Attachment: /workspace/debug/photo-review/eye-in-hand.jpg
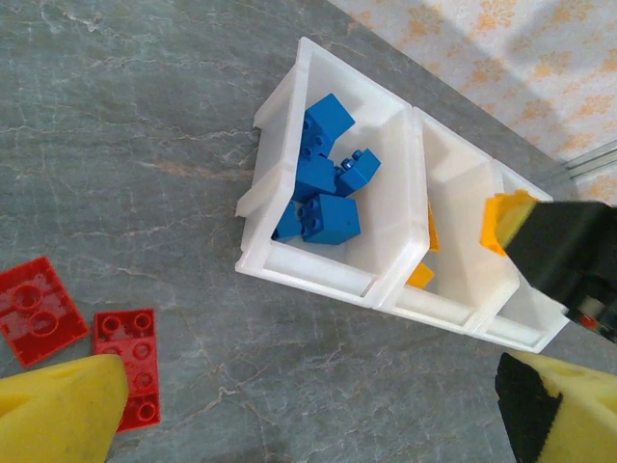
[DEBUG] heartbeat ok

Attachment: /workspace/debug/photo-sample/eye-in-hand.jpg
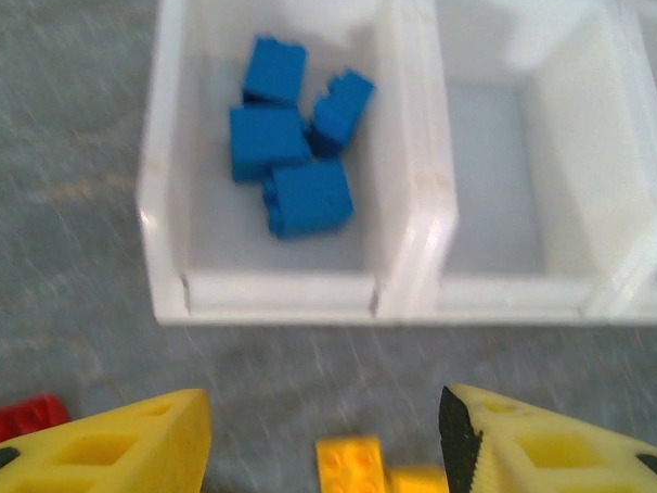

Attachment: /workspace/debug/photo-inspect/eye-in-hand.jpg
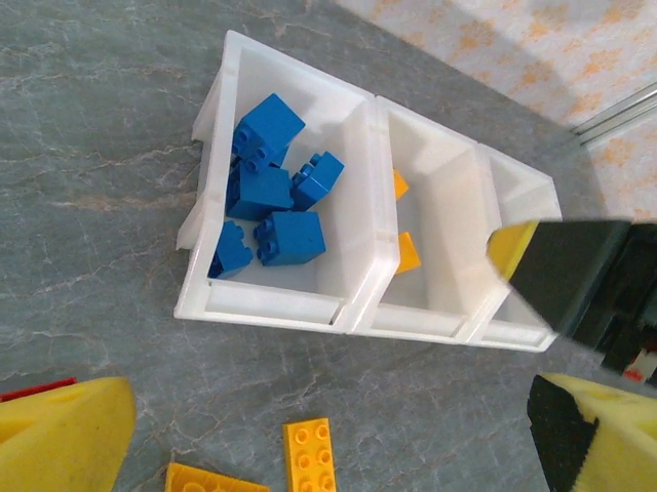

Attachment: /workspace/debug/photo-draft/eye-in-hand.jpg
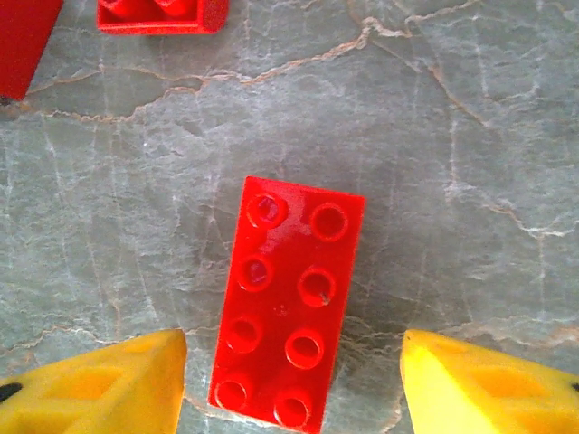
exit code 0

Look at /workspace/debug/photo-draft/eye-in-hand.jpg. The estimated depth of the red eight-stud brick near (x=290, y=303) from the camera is 9 centimeters.
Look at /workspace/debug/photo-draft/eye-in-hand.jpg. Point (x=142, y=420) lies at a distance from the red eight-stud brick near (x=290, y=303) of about 4 centimeters.
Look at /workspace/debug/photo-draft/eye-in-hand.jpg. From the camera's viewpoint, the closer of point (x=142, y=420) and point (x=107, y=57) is point (x=142, y=420).
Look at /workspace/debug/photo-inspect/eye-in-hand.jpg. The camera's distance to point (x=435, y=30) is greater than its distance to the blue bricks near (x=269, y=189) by 25 centimeters.
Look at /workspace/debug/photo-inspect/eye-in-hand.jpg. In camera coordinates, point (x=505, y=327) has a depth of 36 centimeters.
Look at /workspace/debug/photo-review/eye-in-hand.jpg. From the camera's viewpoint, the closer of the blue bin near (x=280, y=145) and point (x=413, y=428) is the blue bin near (x=280, y=145).
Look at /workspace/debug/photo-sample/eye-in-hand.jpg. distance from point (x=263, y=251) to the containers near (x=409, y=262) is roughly 9 centimeters
